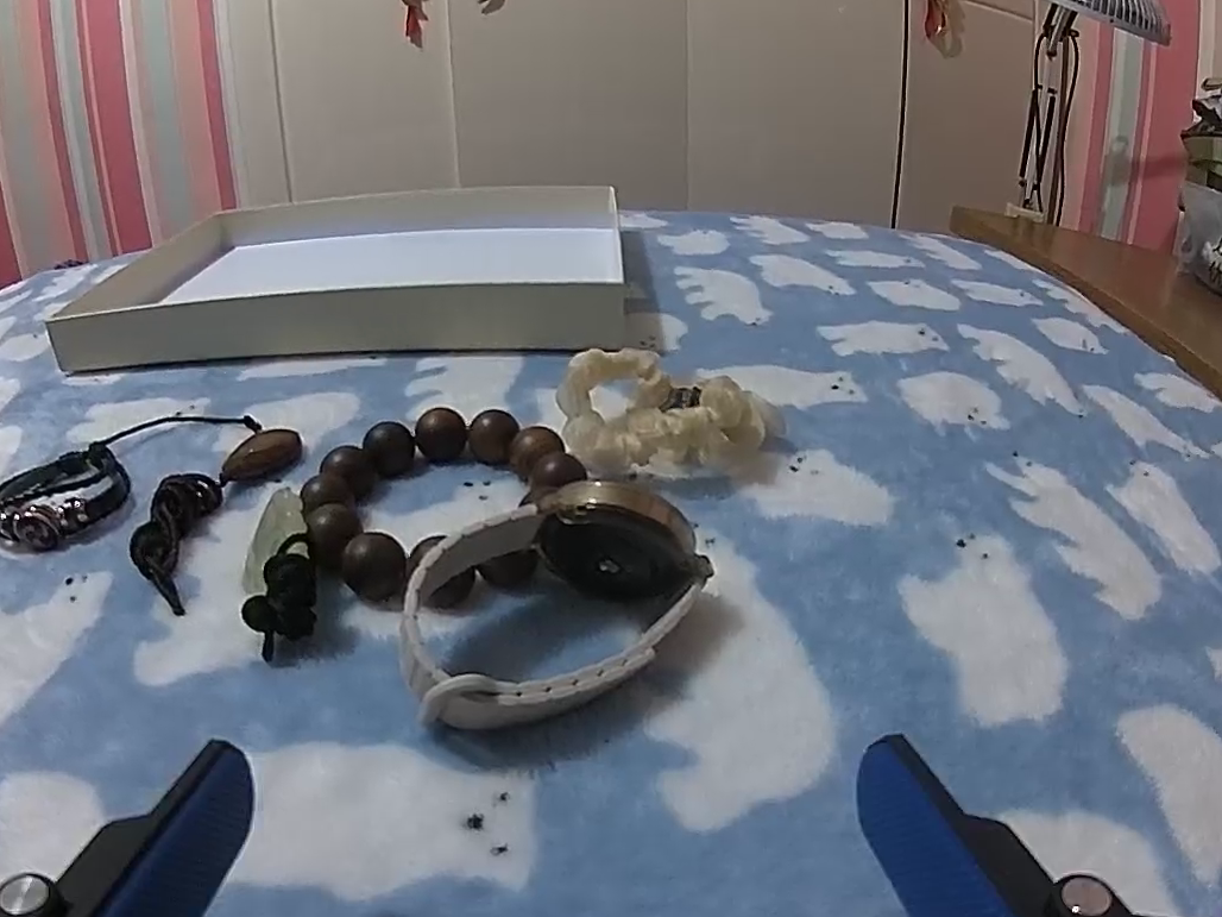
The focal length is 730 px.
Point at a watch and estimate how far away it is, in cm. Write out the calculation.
Pixel: (605, 536)
Opposite edges: (403, 672), (694, 538)
Apparent size = sqrt((694 - 403)^2 + (672 - 538)^2) = 320 px
True size ≈ 7.9 cm
Depth = focal length * true size / apparent size = 730 * 7.9 / 320 = 18.0 cm
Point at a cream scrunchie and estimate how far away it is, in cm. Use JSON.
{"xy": [691, 425], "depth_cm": 23.5}
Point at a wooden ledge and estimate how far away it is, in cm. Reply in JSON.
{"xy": [1127, 290], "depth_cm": 49.8}
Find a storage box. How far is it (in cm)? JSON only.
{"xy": [533, 301], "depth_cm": 32.6}
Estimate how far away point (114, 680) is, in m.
0.175
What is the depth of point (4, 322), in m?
0.455
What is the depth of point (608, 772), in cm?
15.6
